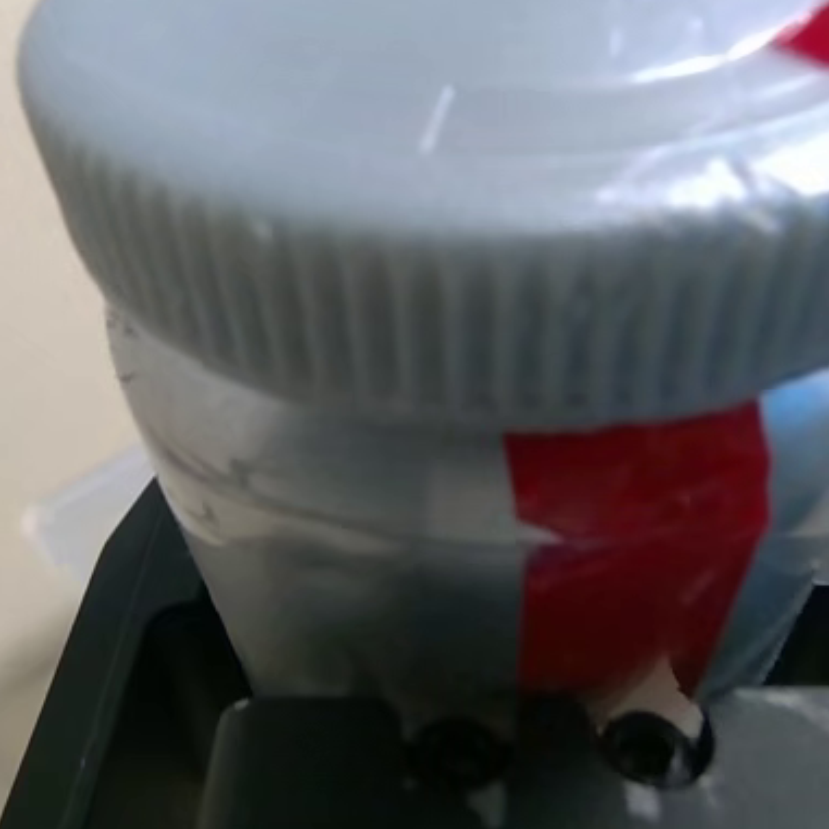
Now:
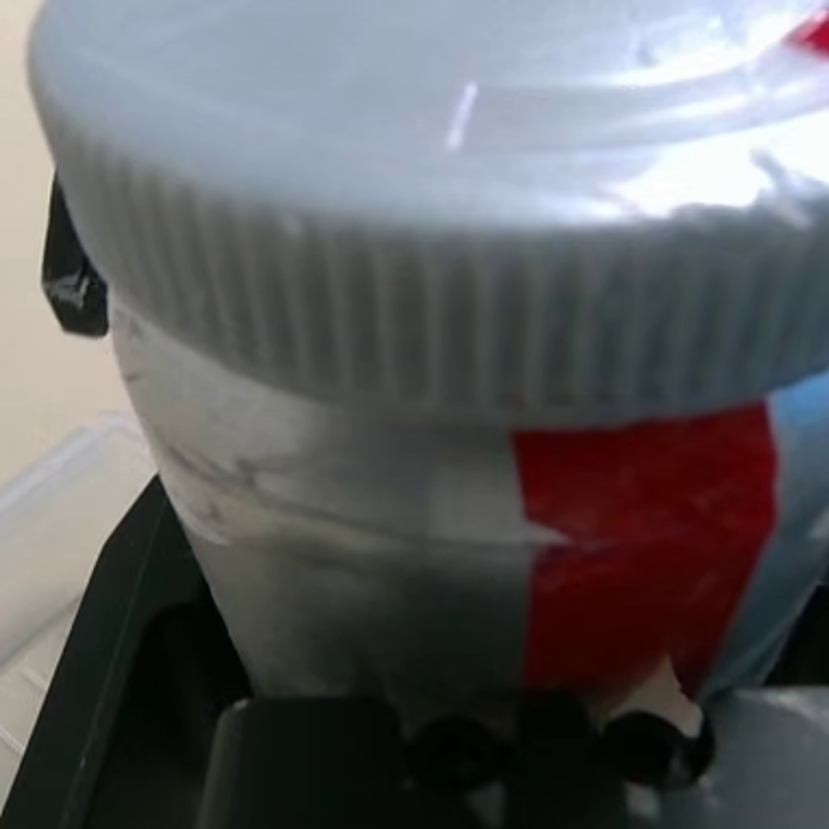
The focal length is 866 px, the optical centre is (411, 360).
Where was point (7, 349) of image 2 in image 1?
hidden
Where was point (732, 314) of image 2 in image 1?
on the gripper
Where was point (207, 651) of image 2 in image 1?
on the gripper
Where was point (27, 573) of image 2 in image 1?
hidden
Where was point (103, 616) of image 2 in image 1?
on the gripper
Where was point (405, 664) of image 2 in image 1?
on the gripper
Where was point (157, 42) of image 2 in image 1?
moved
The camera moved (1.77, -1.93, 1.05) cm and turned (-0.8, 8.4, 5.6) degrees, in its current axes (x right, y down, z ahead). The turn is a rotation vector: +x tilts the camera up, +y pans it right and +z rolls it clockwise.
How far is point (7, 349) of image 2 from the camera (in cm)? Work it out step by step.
Match in image 1: hidden, so can't triangulate
Depth by eye ≈ 29.2 cm
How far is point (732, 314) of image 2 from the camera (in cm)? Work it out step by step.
Match in image 1: it moves with the camera, so can't triangulate
Depth by eye ≈ 5.0 cm
